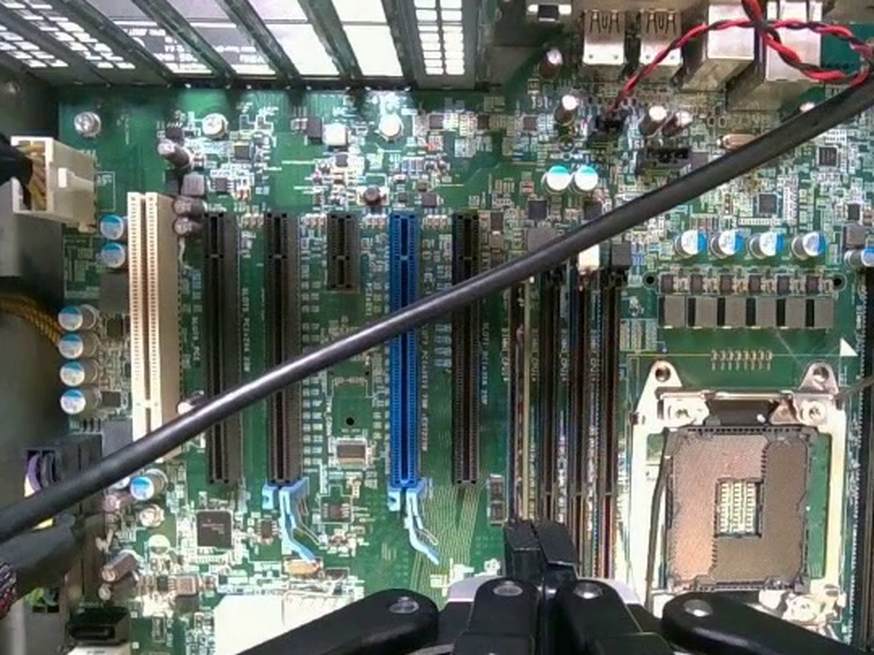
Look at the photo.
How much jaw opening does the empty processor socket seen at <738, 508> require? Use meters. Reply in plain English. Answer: The breadth of the empty processor socket seen at <738, 508> is about 0.047 meters.
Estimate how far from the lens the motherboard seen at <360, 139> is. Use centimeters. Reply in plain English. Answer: The motherboard seen at <360, 139> has a depth from the camera of 21.4 centimeters.
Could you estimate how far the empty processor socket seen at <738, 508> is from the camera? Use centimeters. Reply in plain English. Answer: The z-distance from the camera to the empty processor socket seen at <738, 508> is 22.3 centimeters.
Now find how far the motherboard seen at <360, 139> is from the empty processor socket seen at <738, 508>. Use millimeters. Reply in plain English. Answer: Between the empty processor socket seen at <738, 508> and the motherboard seen at <360, 139>, the distance is 183 millimeters.
